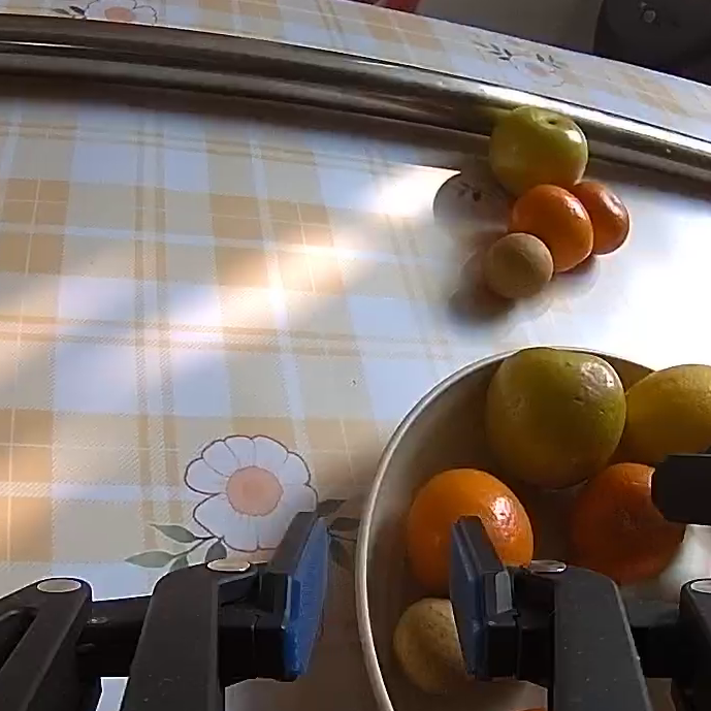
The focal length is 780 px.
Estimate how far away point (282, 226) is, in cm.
30.1
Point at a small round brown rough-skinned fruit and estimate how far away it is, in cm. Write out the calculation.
Pixel: (516, 268)
Edges: (482, 266), (553, 266)
Apparent span = 553 - 482 = 71 px
Real span ≈ 2.9 cm
Depth = focal length * real span / apparent span = 780 * 2.9 / 71 = 31.9 cm
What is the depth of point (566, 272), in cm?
34.9
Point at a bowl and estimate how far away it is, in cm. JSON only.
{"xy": [442, 435], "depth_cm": 23.8}
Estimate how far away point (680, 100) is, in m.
0.553
